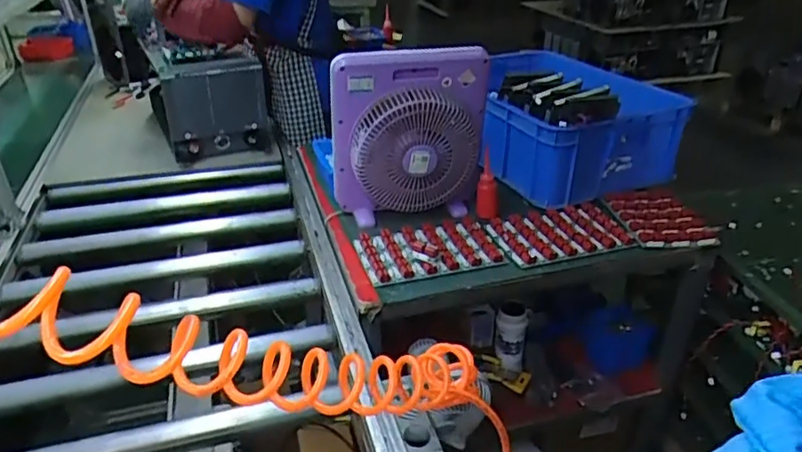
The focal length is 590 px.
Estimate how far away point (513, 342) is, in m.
1.408
